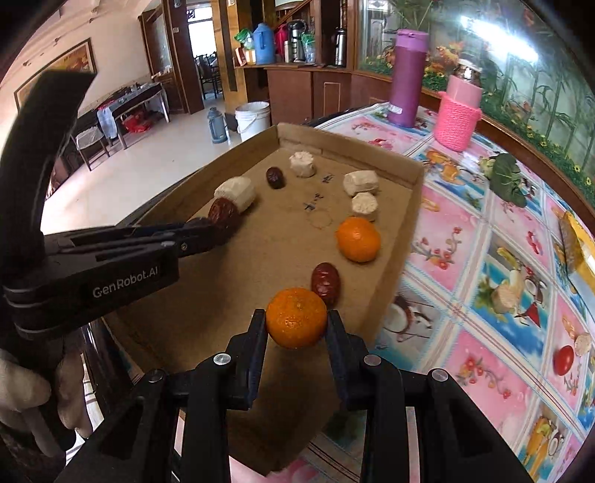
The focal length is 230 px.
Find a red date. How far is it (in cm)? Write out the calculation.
Location: (326, 278)
Endpoints: (314, 269), (340, 296)
Size in pixels = √((340 − 314)² + (296 − 269)²) = 37 px
Physical size ≈ 2.6 cm
Depth = focal length × physical size ÷ size in pixels = 230 × 2.6 ÷ 37 = 16.2 cm
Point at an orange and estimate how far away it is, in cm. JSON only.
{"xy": [296, 317], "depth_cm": 10.5}
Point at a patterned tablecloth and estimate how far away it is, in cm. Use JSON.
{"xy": [465, 237], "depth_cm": 19.8}
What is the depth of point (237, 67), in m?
1.394
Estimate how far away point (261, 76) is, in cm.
158.1
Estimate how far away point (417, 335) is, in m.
0.145
